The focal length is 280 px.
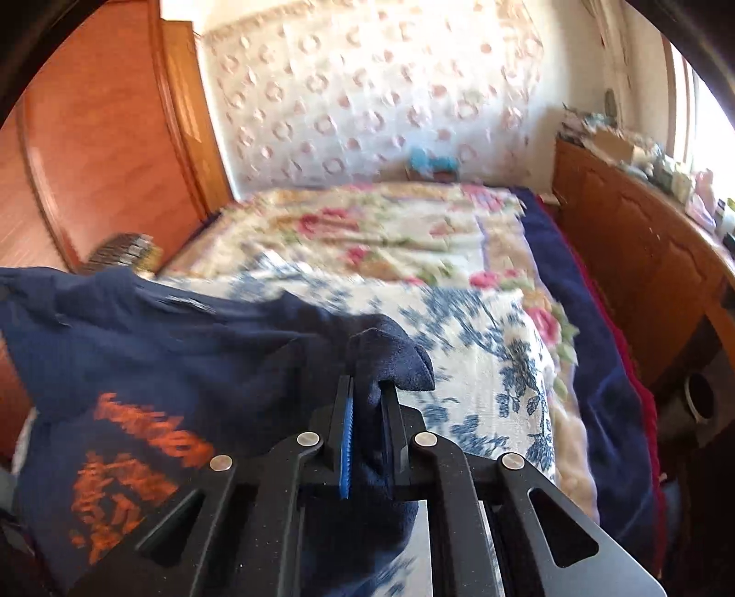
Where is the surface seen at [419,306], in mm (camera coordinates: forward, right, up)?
(274, 51, 8)

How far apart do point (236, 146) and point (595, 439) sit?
2462 mm

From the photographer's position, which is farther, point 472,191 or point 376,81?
point 376,81

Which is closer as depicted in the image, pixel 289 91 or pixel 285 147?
pixel 289 91

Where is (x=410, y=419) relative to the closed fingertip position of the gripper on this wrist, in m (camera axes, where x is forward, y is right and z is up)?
(-0.036, 0.014, 0.001)

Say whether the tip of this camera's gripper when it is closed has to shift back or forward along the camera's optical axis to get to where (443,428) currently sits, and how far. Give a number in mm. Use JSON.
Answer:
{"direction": "forward", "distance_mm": 51}

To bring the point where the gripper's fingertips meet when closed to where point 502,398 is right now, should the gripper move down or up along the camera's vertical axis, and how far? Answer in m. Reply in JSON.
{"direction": "down", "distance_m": 0.025}

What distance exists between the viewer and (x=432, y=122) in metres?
1.466

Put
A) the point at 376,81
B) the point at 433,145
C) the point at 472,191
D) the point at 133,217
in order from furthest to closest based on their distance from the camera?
the point at 433,145, the point at 376,81, the point at 472,191, the point at 133,217

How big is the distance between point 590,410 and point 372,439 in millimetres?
500

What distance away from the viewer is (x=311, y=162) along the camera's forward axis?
1781 mm

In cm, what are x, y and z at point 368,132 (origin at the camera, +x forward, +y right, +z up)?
(158.0, 1.4, 117.3)

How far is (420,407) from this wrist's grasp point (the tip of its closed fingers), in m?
0.081

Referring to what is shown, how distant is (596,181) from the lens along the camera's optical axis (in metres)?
1.008

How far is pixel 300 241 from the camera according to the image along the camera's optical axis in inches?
37.01

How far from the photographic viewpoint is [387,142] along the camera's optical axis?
1.614m

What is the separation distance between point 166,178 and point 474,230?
1212 mm

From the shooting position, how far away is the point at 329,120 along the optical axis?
1.550 m

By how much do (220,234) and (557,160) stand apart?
6.587ft

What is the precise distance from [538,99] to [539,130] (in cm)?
21.7

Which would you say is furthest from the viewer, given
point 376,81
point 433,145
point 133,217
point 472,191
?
point 433,145

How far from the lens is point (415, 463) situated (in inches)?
2.90

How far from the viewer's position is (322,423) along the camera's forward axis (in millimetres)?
90

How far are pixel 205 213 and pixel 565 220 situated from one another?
80.88 inches

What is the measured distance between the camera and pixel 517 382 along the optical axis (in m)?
0.197

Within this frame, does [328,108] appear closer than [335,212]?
No

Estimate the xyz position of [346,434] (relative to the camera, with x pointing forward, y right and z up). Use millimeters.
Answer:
(83, -6, -37)
